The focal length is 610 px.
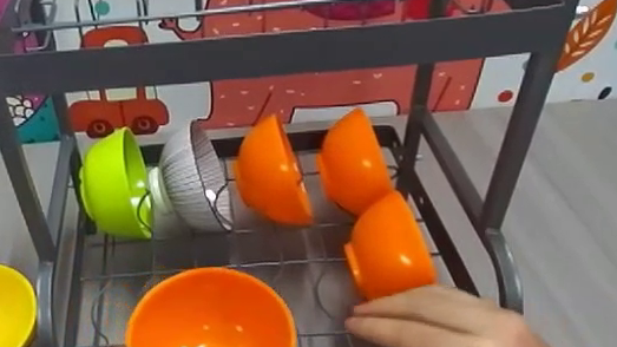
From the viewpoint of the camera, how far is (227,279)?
454mm

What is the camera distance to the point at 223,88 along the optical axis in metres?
0.818

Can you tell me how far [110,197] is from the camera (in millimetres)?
543

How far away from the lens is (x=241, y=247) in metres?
0.668

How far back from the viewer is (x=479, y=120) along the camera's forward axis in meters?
0.880

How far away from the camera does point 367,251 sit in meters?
0.528

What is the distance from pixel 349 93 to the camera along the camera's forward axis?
862 millimetres
